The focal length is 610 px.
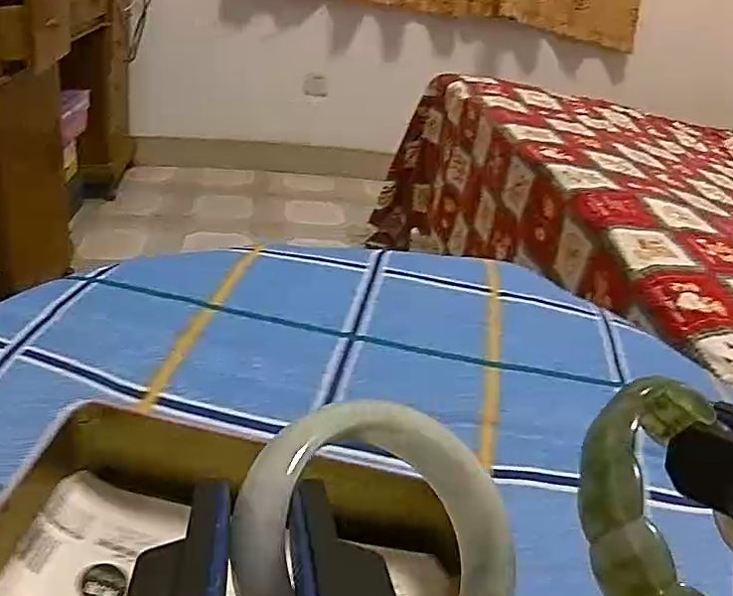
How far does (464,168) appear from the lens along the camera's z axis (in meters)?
1.110

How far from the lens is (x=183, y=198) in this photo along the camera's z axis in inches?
76.92

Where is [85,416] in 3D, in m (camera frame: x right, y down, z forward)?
(-0.102, 0.043, 0.205)

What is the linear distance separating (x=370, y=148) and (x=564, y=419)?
2.087 metres

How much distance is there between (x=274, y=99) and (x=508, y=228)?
4.912 ft

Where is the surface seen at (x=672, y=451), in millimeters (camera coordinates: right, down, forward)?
(76, 35, 133)

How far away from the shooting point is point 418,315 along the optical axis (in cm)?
36.0

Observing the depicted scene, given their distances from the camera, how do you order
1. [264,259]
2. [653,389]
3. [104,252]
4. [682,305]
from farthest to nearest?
[104,252], [682,305], [264,259], [653,389]

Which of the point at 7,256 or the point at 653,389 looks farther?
the point at 7,256

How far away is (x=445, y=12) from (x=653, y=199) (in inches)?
60.20

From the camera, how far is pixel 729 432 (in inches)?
4.82

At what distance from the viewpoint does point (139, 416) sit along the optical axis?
20.3cm

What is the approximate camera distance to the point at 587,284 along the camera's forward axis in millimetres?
658

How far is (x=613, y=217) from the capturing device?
25.24 inches

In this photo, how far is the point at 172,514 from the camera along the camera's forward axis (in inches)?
8.51

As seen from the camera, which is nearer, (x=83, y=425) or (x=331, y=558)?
(x=331, y=558)

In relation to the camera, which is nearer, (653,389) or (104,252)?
(653,389)

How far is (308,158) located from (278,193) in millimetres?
249

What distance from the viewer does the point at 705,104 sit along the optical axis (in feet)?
7.400

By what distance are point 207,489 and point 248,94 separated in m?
2.187

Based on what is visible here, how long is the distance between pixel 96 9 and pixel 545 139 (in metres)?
1.302

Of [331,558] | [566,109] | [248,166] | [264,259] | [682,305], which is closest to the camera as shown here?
[331,558]

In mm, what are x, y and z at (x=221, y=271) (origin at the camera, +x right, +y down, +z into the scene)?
(-88, -17, 369)
